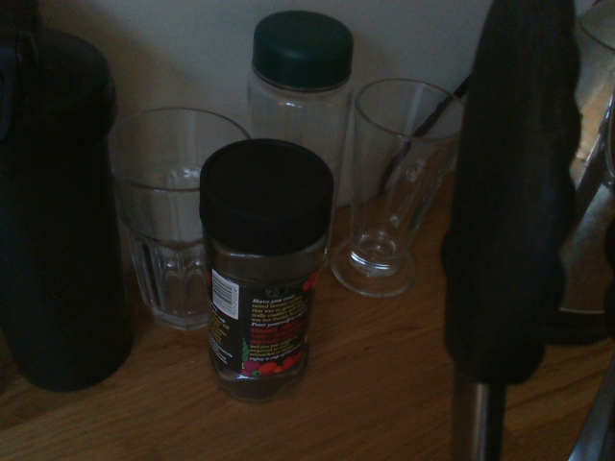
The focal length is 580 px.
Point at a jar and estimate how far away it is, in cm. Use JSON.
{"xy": [256, 312], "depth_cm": 31.6}
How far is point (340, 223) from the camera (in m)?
0.54
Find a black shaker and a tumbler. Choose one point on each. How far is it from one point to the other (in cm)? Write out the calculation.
Black shaker: at (58, 211), depth ≈ 27.6 cm
Tumbler: at (173, 221), depth ≈ 34.4 cm
Gap in the image plane ≈ 3.8 cm
Depth gap = 34.4 - 27.6 = 6.8 cm
Total distance = √(gap in the image plane² + depth gap²) = √(3.8² + 6.8²) = 7.8 cm
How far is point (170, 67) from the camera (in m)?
0.37
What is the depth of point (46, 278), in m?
0.30
